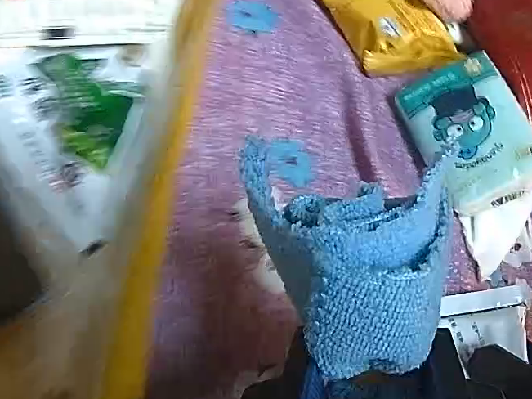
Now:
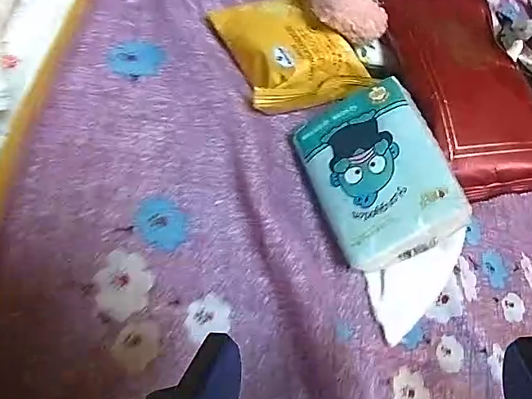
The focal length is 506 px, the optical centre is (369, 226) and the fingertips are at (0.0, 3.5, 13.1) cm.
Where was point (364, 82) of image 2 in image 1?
[452, 56]
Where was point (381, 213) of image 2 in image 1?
[481, 164]
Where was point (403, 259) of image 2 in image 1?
[493, 206]
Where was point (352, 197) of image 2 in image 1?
[455, 150]
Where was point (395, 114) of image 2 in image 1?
[489, 82]
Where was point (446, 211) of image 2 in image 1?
out of view
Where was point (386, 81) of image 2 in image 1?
[477, 55]
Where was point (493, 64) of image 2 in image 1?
out of view
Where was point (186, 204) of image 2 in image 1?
[311, 148]
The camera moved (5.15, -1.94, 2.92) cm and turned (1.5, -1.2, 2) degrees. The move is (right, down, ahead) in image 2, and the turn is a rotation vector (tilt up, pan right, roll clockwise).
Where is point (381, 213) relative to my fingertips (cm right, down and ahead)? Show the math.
Same point in image 1: (481, 164)
Lens distortion: small
Corrected for the turn = (481, 164) rotated by (-1.5, 1.2, -2) degrees = (490, 173)
Shift in x = 490 - 381 = 109 px
Pixels from centre = 490 - 369 = 121 px
Depth = (focal length * move right - pixels from centre * move ahead) / shift = (506 * 5.15 - 121 * 2.92) / 109 = (2605.9 - 353.32) / 109 = 2252.58 / 109 = 20.7 cm
Right of the camera = (x - centre x) * depth / focal length = (381 - 369) * 20.7 / 506 = 0.5 cm
Down from the camera = (y - centre y) * depth / focal length = (213 - 226) * 20.7 / 506 = -0.5 cm
From the fingertips = (right, down, depth) - fingertips = (0.5, -0.5, 20.7) - (0.0, 3.5, 13.1) = (0.5, -4.0, 7.6) cm
Between the fingers? no
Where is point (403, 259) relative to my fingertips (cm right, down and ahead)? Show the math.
Same point in image 1: (493, 206)
Lens distortion: small
Corrected for the turn = (493, 206) rotated by (-1.5, 1.2, -2) degrees = (504, 215)
Shift in x = 504 - 403 = 101 px
Pixels from centre = 504 - 369 = 135 px
Depth = (focal length * move right - pixels from centre * move ahead) / shift = (506 * 5.15 - 135 * 2.92) / 101 = (2605.9 - 394.2) / 101 = 2211.7 / 101 = 21.9 cm
Right of the camera = (x - centre x) * depth / focal length = (403 - 369) * 21.9 / 506 = 1.5 cm
Down from the camera = (y - centre y) * depth / focal length = (259 - 226) * 21.9 / 506 = 1.4 cm
From the fingertips = (right, down, depth) - fingertips = (1.5, 1.4, 21.9) - (0.0, 3.5, 13.1) = (1.5, -2.1, 8.8) cm
Between the fingers? no
